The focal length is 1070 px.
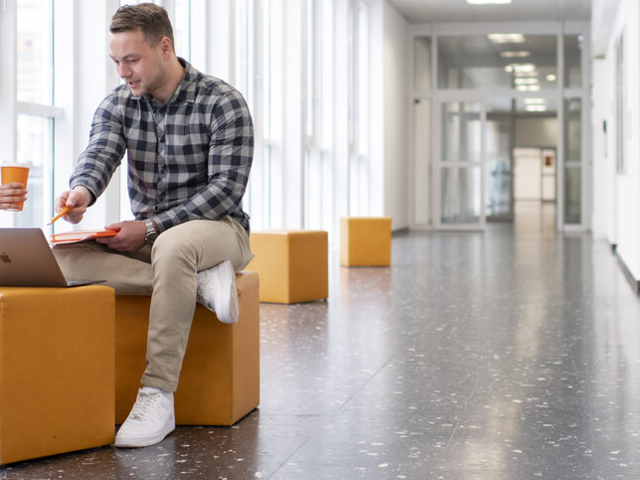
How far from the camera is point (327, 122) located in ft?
47.2

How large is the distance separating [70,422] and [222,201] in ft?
2.71

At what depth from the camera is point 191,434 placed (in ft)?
10.4

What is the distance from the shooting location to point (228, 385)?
3251mm

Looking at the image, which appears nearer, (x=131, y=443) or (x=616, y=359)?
(x=131, y=443)

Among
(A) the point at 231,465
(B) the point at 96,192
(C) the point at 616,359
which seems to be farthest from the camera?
(C) the point at 616,359

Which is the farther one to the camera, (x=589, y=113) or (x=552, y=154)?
(x=552, y=154)

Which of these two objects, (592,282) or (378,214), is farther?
(378,214)

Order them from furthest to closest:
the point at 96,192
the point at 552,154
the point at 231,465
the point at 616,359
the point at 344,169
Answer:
the point at 552,154 > the point at 344,169 > the point at 616,359 > the point at 96,192 > the point at 231,465

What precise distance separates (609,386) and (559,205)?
596 inches

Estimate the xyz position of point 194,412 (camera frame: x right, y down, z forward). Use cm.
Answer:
(-38, 53, 328)

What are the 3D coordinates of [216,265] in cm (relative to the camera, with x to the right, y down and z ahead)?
(-31, 8, 323)

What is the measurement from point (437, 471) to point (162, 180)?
137 cm

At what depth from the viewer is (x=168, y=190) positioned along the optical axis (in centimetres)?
348

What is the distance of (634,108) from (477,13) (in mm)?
10393

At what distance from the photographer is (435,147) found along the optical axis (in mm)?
19466

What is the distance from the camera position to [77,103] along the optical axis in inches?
273

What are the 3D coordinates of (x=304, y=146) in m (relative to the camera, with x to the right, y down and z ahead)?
(-0.17, -1.07, 12.29)

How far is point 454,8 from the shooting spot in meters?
17.5

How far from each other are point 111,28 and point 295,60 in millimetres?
8864

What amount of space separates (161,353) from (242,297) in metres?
0.37

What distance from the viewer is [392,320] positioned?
19.7ft

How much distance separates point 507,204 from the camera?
28.1m
